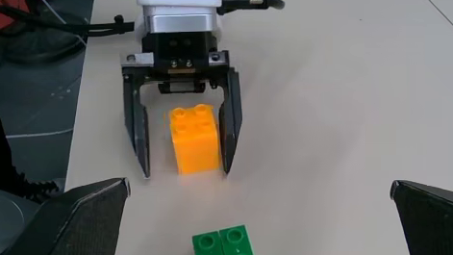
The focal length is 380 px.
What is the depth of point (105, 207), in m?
0.087
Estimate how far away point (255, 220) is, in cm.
25.4
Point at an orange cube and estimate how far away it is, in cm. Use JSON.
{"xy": [191, 124], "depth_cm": 26.0}
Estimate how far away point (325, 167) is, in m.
0.280
